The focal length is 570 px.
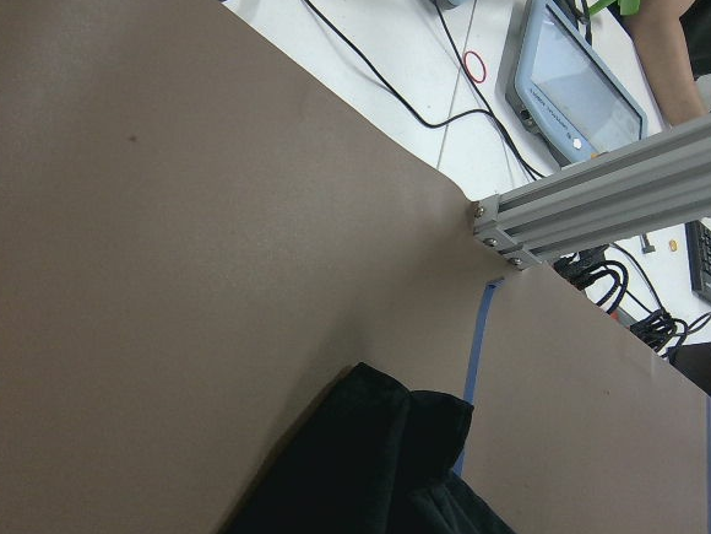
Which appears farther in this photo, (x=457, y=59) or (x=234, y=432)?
(x=457, y=59)

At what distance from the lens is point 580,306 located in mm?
531

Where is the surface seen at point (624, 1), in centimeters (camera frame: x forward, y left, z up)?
(89.2, -42.0, 41.4)

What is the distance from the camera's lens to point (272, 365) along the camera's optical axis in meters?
0.318

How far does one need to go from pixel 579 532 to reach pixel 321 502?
0.895 ft

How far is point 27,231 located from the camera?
257mm

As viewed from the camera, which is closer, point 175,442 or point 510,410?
point 175,442

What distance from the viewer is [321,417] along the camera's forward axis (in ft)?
1.052

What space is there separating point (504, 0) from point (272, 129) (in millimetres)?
574

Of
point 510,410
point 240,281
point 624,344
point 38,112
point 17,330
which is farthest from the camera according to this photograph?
point 624,344

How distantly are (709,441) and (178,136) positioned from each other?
0.649 m

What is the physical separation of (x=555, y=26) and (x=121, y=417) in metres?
0.783

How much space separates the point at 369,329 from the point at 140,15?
226 mm

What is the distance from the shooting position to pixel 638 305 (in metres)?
0.806

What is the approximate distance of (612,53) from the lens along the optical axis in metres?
0.969

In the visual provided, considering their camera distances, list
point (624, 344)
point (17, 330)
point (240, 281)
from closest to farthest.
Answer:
point (17, 330) < point (240, 281) < point (624, 344)

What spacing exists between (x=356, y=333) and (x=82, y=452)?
6.62 inches

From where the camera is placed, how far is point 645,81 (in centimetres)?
103.9

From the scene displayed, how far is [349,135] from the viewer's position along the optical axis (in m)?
0.395

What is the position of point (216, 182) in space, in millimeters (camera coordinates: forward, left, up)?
(323, 78, 48)

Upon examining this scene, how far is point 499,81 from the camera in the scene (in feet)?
2.397

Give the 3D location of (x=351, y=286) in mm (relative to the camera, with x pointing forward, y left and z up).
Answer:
(366, 3, -13)

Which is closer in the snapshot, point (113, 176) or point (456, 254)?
point (113, 176)
